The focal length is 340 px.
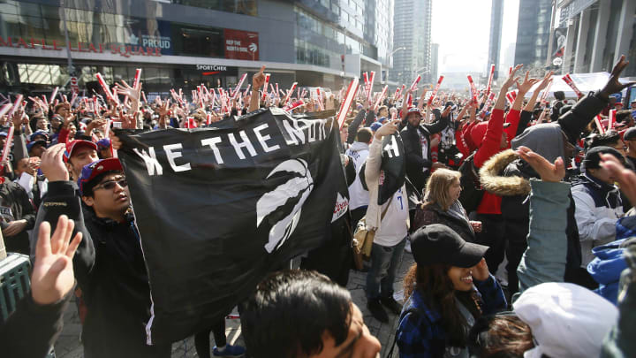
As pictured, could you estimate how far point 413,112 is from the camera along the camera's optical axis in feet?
18.7

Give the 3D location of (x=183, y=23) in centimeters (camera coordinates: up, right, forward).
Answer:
(1688, -1463, 3703)

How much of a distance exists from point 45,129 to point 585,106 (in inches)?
380

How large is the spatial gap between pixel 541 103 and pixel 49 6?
123 feet

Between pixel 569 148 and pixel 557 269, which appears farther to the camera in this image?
pixel 569 148

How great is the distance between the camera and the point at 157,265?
2.04m

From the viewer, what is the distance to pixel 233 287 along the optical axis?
92.7 inches

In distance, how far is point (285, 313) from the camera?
126 centimetres

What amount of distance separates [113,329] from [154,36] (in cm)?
3968

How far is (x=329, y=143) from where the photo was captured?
3277 mm

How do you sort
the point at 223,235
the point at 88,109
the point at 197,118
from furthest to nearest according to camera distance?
1. the point at 88,109
2. the point at 197,118
3. the point at 223,235

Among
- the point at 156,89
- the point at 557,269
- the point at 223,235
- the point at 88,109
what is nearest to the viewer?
the point at 557,269

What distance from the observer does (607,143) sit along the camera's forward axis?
3781 mm

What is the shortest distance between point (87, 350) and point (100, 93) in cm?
2977

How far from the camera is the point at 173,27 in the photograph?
36406mm

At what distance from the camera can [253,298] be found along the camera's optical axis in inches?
53.5

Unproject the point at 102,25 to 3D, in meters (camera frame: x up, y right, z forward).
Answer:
(14.41, -20.26, 31.98)

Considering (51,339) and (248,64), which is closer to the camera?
(51,339)

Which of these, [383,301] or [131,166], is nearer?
[131,166]

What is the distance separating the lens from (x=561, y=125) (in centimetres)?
366

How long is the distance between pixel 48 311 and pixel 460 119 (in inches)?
365

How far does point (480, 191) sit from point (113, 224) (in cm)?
369

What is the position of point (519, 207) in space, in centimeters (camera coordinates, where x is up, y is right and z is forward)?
(-27, 193, 325)
